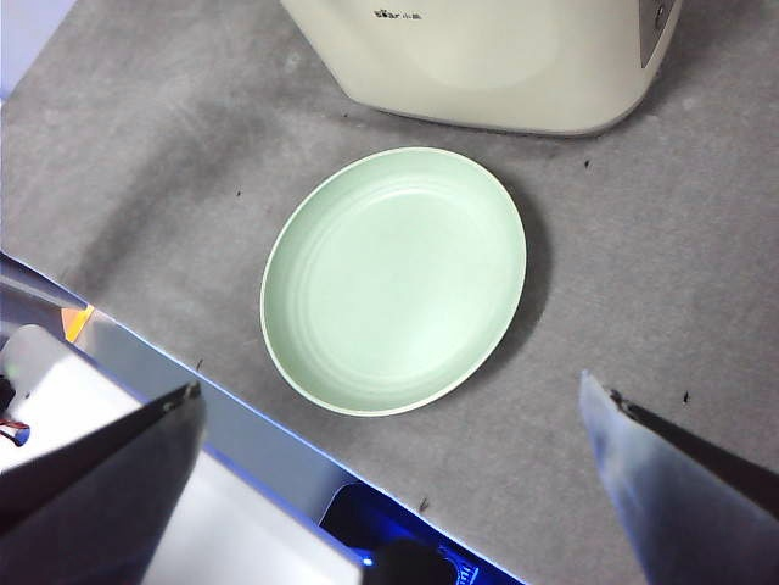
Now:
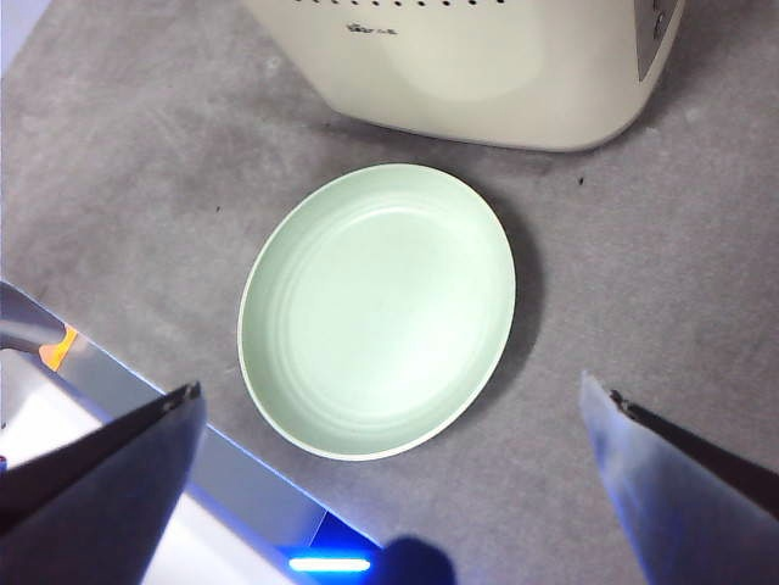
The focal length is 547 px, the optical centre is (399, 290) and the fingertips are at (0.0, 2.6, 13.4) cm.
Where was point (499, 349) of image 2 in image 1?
[509, 317]
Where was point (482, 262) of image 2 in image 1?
[494, 238]
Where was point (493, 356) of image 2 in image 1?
[503, 324]
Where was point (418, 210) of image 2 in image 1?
[434, 191]
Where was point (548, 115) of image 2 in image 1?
[559, 98]
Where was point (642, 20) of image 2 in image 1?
[644, 9]
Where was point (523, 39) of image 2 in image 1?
[541, 26]
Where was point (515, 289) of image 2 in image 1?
[525, 263]
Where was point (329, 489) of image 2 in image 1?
[346, 448]
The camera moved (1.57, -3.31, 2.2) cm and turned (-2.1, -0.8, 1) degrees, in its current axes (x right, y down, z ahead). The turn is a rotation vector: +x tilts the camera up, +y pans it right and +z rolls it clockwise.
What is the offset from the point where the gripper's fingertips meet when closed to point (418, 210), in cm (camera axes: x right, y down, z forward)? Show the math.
Match in image 1: (434, 191)
Lens distortion: small
With the camera's turn undone = (434, 191) rotated by (2.1, 0.8, -1) degrees = (440, 169)
Disparity in y = 169 − 210 = -41 px
Pixels from centre = 169 − 290 = -121 px
Depth = (focal length × move down − pixels from centre × move ahead) / disparity = (547 × (-3.31) − (-121) × 2.2) / (-41) = (-1810.57 − (-266.2)) / (-41) = -1544.37 / (-41) = 37.7 cm
Right of the camera = (x − centre x) × depth / focal length = (418 − 399) × 37.7 / 547 = 1.3 cm
Down from the camera = (y − centre y) × depth / focal length = (210 − 290) × 37.7 / 547 = -5.5 cm
From the fingertips = (right, down, depth) − fingertips = (1.3, -5.5, 37.7) − (0.0, 2.6, 13.4) = (1.3, -8.1, 24.3) cm
Is that point where the fingertips would close? no
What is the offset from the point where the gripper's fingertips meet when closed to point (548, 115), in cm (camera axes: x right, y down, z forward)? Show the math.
Match in image 1: (559, 98)
Lens distortion: small
With the camera's turn undone = (559, 98) rotated by (2.1, 0.8, -1) degrees = (566, 71)
Disparity in y = 71 − 115 = -44 px
Pixels from centre = 71 − 290 = -219 px
Depth = (focal length × move down − pixels from centre × move ahead) / disparity = (547 × (-3.31) − (-219) × 2.2) / (-44) = (-1810.57 − (-481.8)) / (-44) = -1328.77 / (-44) = 30.2 cm
Right of the camera = (x − centre x) × depth / focal length = (548 − 399) × 30.2 / 547 = 8.2 cm
Down from the camera = (y − centre y) × depth / focal length = (115 − 290) × 30.2 / 547 = -9.7 cm
From the fingertips = (right, down, depth) − fingertips = (8.2, -9.7, 30.2) − (0.0, 2.6, 13.4) = (8.2, -12.3, 16.8) cm
Is that point where the fingertips would close? no
